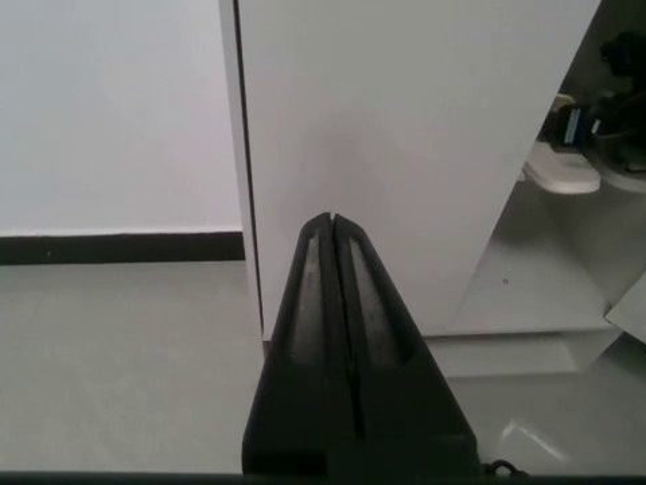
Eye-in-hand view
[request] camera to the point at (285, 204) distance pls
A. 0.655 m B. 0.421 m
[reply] B.
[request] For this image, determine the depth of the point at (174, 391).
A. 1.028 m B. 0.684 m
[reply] B.
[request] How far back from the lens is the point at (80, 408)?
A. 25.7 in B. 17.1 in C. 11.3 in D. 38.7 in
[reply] A.
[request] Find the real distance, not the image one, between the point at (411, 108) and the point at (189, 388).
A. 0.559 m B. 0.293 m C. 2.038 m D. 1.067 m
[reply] A.
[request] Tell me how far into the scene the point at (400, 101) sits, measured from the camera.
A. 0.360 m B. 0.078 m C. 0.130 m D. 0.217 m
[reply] A.
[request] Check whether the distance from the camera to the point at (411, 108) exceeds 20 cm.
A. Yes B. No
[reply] A.
